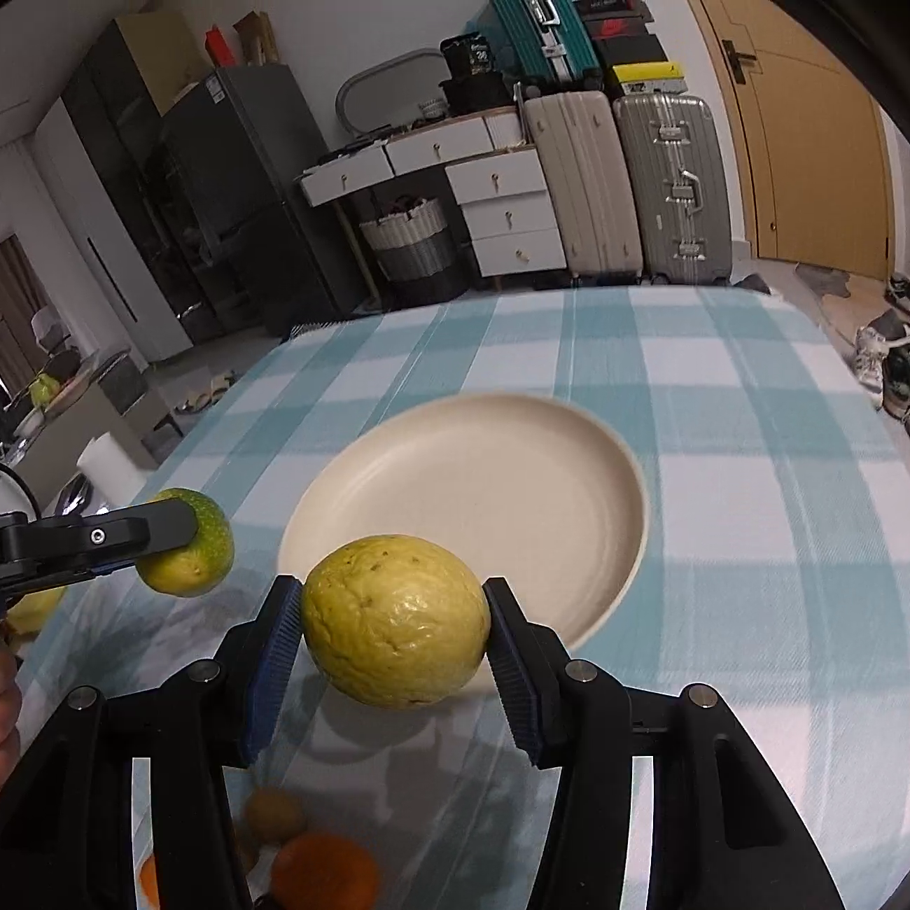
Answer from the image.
The breadth of the smoother yellow fruit @ (395, 619) is about 46 millimeters.
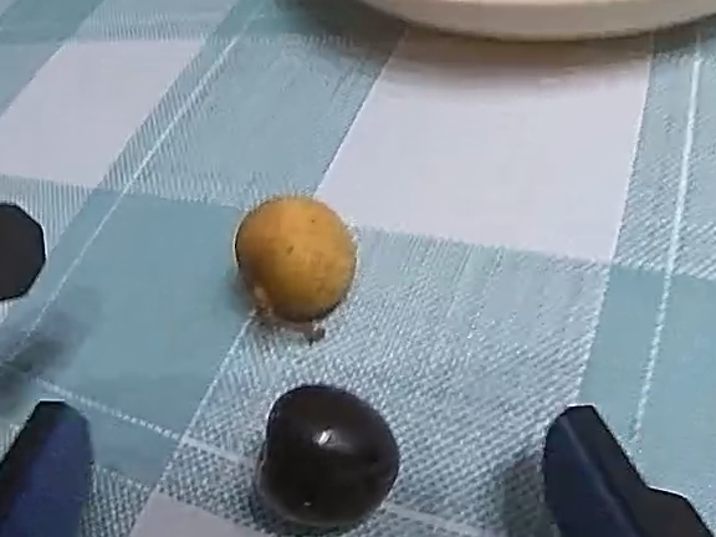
The breadth of the dark plum @ (326, 458) is about 25 millimeters.
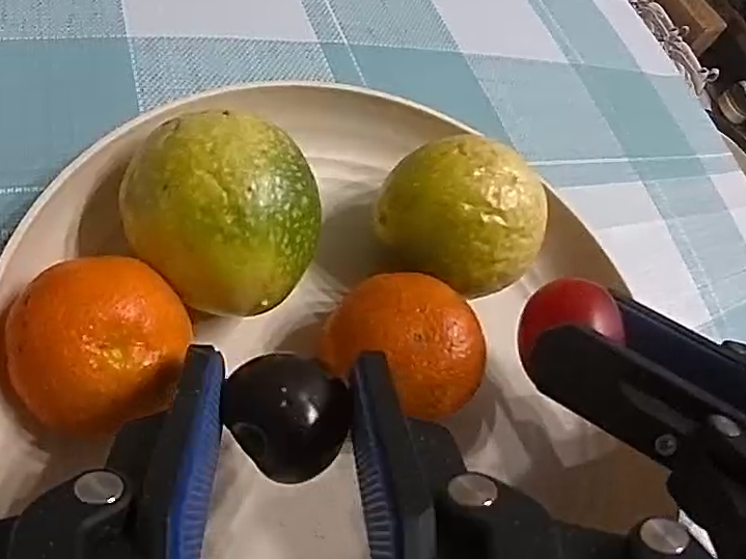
The breadth of the small dark plum @ (285, 419) is about 24 millimeters.
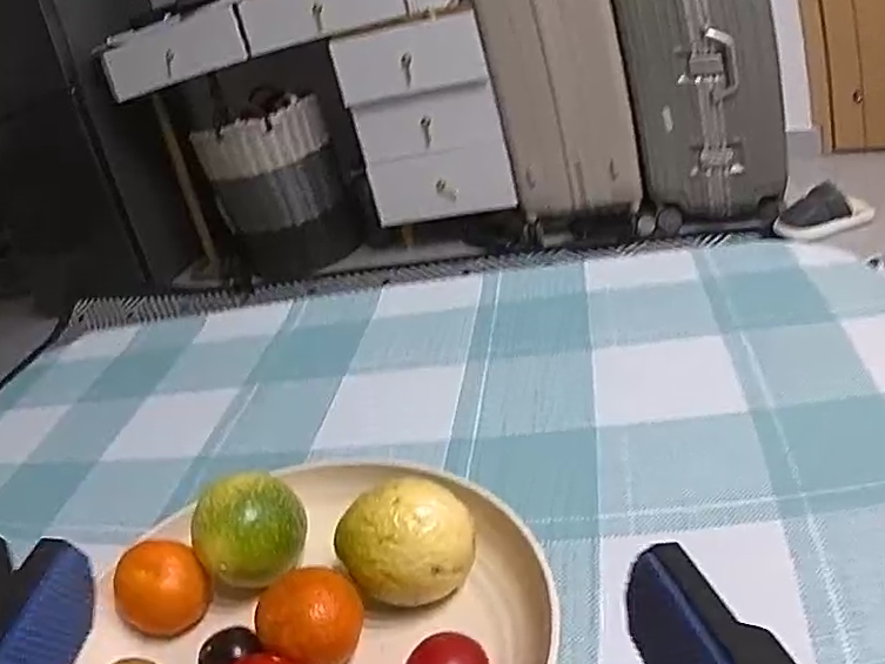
The breadth of the yellow-green fruit @ (404, 543) is about 51 millimeters.
